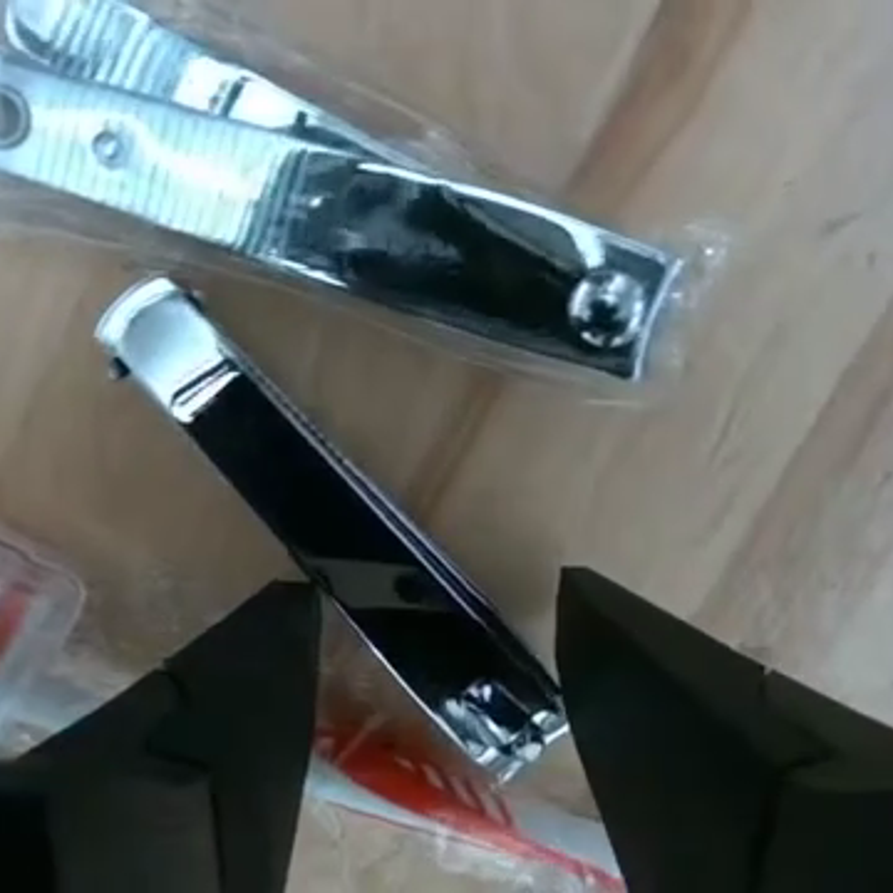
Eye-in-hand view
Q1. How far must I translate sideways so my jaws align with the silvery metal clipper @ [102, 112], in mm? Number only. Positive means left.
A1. 35

